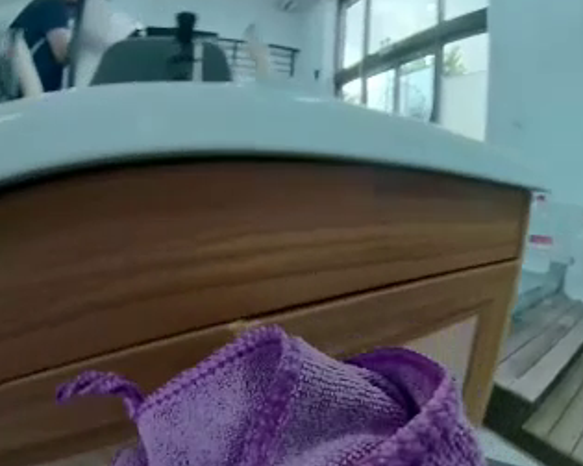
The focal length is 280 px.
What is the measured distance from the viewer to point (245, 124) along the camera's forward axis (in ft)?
0.363

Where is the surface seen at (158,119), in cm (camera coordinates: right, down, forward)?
(-4.6, -4.0, 10.0)

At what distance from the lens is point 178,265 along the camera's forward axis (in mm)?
120

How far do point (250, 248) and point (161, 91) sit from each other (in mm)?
70

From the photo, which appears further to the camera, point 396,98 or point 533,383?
point 396,98

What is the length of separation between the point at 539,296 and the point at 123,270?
174.7 centimetres

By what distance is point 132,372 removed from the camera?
0.116 m

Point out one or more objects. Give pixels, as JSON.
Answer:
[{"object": "bunched purple cloth", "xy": [321, 437]}]

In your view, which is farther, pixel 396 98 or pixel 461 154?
pixel 396 98

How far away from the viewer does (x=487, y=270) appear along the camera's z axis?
20.8 centimetres

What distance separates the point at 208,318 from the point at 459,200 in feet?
0.578

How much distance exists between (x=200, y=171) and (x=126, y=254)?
0.140ft

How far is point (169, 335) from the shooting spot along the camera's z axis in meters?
0.122

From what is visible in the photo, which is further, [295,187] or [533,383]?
[533,383]

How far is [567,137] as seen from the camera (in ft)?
5.304

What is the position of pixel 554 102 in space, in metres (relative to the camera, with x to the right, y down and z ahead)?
(2.051, -1.295, 1.702)

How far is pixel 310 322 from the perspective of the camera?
0.487 feet

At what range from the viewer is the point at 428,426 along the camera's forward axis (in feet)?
0.161
